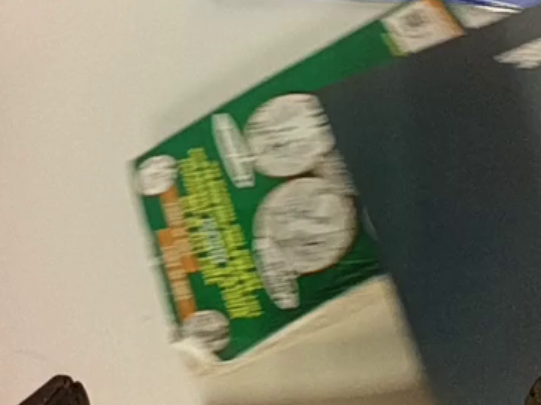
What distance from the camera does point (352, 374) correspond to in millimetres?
240

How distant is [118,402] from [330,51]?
0.790 ft

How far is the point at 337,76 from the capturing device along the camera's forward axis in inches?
10.09

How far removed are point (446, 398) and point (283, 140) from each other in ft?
0.49

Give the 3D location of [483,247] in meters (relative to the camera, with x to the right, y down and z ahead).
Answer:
(0.074, 0.017, 0.169)

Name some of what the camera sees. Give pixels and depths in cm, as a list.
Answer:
- dark green book (254, 212): 25.5 cm

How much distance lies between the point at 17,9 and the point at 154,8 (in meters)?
0.20

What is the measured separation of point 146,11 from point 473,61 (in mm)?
273

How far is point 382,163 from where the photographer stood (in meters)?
0.19

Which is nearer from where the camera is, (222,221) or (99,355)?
(222,221)

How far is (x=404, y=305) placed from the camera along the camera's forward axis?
0.575 feet

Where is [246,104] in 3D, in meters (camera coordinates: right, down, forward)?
(-0.013, -0.053, 0.275)

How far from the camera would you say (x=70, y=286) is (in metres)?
0.33

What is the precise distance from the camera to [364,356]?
0.24 m

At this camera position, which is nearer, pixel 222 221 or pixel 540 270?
pixel 540 270

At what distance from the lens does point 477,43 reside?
0.613ft

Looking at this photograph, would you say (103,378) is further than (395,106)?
Yes

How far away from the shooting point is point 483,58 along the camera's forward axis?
0.18 m
